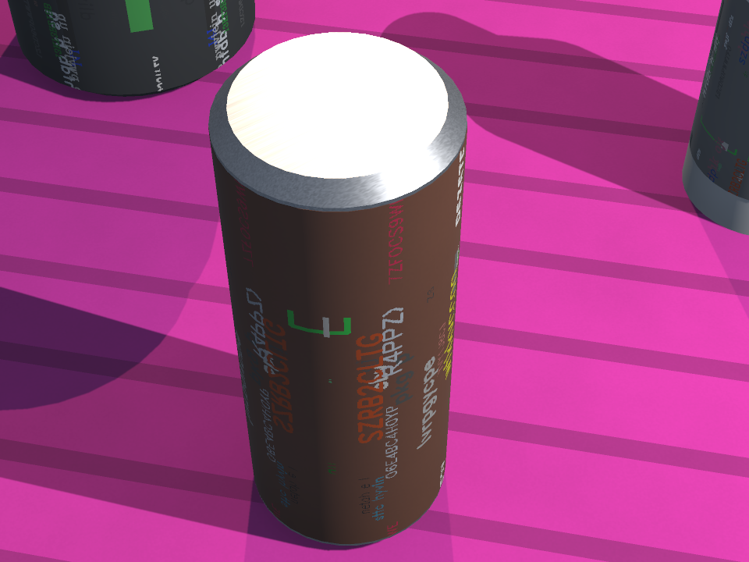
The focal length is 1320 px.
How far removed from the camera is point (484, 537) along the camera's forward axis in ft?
1.16

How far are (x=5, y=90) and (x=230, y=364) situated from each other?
15.4 centimetres

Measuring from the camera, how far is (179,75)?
465mm

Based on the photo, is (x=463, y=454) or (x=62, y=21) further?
(x=62, y=21)

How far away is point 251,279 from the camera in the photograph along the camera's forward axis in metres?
0.28

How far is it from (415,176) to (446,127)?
0.55 inches

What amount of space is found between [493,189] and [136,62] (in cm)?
13.0

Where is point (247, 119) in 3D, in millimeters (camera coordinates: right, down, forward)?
(-25, -32, 264)

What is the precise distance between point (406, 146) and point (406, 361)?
2.27 inches

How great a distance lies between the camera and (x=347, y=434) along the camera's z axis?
1.016 feet

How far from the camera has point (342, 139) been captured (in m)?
0.26

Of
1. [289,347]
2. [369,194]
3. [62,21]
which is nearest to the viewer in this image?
[369,194]

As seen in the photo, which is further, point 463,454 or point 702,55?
point 702,55

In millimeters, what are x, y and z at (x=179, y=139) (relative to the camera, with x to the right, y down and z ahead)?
(-68, -49, 459)

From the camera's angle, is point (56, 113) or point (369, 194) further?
point (56, 113)

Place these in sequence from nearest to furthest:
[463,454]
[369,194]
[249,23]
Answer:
[369,194], [463,454], [249,23]

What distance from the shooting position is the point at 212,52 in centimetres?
46.8

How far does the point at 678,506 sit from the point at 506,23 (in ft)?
0.70

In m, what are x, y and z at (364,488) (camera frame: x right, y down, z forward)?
(-0.002, 0.051, 0.328)

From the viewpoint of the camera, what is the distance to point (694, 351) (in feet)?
1.30

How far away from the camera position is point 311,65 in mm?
276

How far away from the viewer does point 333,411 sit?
30.3cm

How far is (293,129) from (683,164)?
21.8 centimetres
